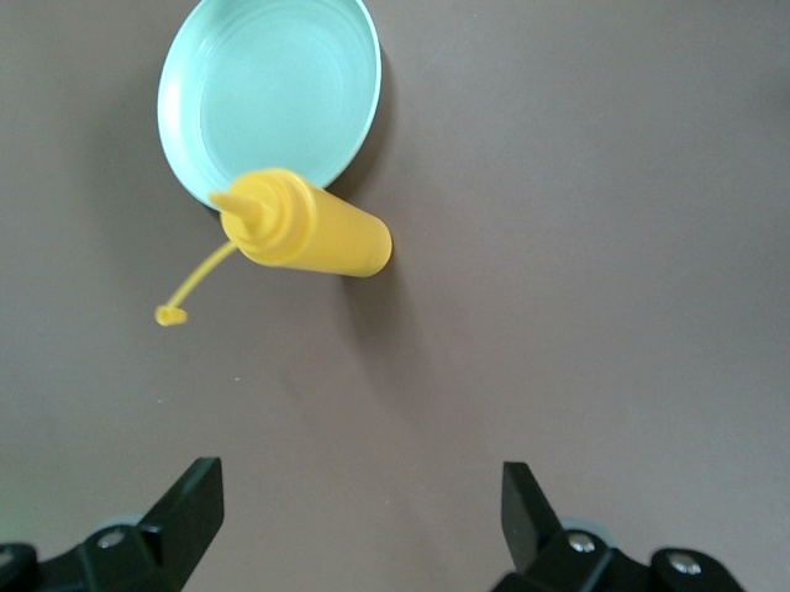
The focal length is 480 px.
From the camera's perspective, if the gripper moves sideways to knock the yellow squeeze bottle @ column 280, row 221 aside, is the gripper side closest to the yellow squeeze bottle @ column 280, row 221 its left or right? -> left
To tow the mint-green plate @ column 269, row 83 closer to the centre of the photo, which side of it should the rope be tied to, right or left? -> right
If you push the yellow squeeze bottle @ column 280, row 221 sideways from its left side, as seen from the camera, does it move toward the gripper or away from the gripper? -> toward the gripper
